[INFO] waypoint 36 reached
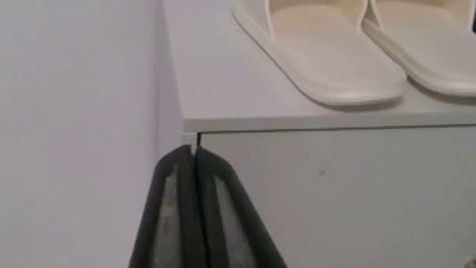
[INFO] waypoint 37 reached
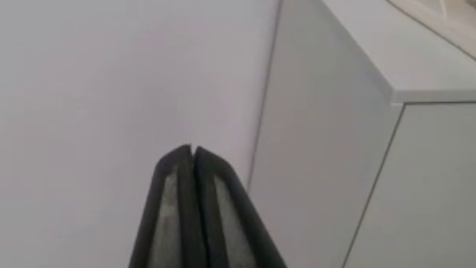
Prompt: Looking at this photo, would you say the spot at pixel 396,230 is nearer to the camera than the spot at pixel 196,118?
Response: yes

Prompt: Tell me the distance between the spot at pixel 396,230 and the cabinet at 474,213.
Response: 0.058 m

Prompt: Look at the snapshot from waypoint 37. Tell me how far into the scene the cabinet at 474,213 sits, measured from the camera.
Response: 0.404 m

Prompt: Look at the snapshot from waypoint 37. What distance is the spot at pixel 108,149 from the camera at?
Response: 0.598 m

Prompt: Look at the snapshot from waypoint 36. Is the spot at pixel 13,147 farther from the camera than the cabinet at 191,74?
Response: yes

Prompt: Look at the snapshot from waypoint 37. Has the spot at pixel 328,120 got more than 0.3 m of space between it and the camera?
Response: yes

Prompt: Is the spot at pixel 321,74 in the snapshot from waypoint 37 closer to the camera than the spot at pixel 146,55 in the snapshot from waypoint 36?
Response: yes

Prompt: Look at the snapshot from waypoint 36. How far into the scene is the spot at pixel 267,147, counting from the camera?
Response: 0.304 m

